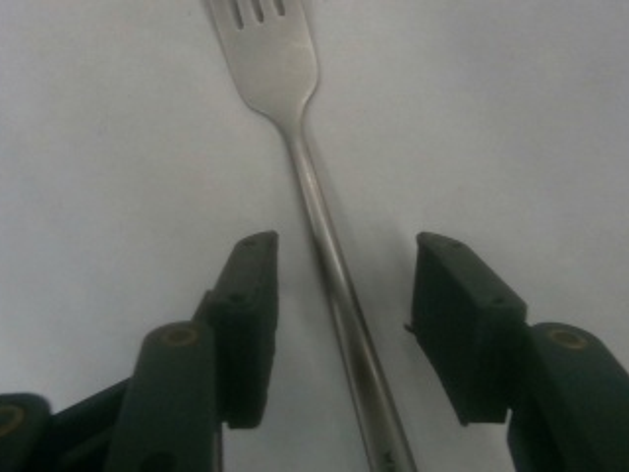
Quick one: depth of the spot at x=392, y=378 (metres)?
0.120
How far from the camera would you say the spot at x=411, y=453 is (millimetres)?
120
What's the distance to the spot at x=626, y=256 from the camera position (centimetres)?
11.6
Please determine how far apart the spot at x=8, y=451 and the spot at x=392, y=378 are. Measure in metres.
0.092
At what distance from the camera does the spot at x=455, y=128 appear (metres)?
0.116
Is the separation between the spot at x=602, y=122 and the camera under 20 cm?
yep
